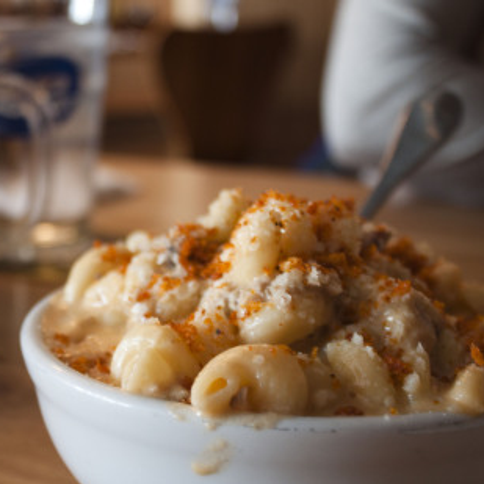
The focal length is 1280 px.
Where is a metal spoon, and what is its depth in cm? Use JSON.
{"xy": [415, 143], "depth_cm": 46.8}
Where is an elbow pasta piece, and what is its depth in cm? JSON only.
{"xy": [251, 382], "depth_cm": 32.5}
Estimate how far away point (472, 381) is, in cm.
32.7
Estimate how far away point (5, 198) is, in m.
0.582
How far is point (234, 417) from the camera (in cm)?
32.1
